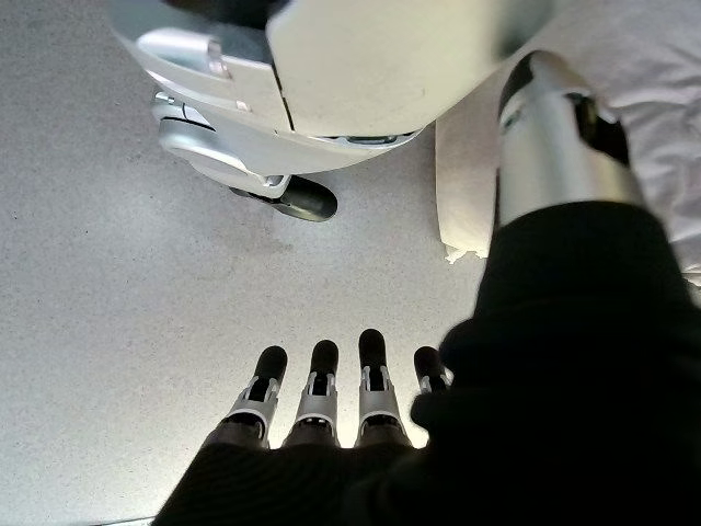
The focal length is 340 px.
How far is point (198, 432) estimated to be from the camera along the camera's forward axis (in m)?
0.600

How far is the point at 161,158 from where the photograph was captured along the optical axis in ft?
1.764

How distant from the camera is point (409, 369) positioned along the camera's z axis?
645mm

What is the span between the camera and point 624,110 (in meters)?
0.303

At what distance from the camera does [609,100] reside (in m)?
0.308

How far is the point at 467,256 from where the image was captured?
62.8 cm

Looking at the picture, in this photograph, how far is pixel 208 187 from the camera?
1.816 feet

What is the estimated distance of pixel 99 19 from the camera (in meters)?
0.506
